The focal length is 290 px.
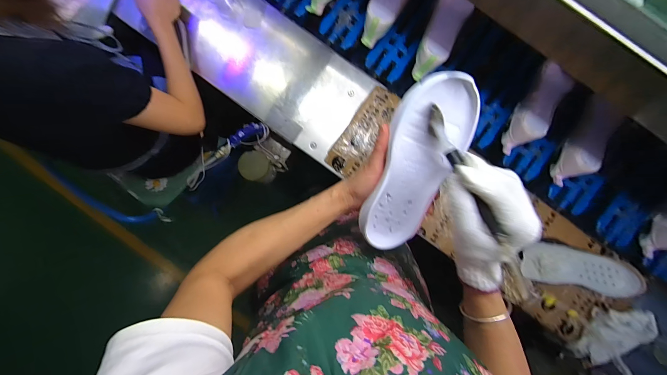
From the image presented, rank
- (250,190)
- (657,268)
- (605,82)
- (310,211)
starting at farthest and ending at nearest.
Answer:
(250,190), (657,268), (605,82), (310,211)

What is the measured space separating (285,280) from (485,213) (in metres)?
0.29

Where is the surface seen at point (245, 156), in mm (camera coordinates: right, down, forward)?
(-216, -75, 708)

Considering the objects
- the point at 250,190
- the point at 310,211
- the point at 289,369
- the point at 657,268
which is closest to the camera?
the point at 289,369

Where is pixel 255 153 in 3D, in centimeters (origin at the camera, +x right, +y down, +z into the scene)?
(-19.3, -8.6, 71.4)

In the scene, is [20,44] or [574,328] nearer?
[20,44]

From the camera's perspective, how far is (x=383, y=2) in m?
0.64

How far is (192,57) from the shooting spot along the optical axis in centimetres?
70.7

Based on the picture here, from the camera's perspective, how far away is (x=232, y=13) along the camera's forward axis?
68.3 centimetres

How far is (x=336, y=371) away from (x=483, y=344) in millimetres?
239

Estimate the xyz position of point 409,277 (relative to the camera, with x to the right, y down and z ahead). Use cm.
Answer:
(12.1, 14.4, 46.1)

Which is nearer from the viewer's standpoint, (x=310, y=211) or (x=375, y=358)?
(x=375, y=358)

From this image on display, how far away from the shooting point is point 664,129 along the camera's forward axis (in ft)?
1.15

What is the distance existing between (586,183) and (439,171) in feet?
1.53

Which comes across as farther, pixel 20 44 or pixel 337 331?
pixel 20 44

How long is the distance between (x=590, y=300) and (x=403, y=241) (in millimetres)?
445

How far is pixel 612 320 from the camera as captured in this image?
1.780 feet

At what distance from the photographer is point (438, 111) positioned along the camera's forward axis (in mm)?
323

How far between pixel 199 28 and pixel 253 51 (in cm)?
13.7

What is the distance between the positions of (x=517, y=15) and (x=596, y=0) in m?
0.38

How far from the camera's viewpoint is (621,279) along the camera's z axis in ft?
1.74

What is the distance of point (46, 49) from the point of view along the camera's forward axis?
41.8 centimetres

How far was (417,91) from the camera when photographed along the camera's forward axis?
0.31m
